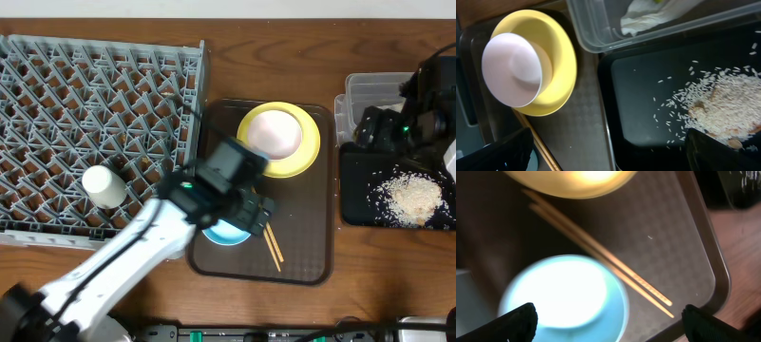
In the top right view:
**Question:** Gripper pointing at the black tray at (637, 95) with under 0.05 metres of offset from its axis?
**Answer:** No.

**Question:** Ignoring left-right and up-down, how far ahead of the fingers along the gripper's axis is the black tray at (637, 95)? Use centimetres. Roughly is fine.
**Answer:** Moving straight along its axis, the tool tip reaches the level of the black tray at (637, 95) after 15 centimetres.

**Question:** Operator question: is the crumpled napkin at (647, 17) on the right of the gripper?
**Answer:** Yes.

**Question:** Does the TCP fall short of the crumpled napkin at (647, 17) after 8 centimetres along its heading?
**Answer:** Yes.

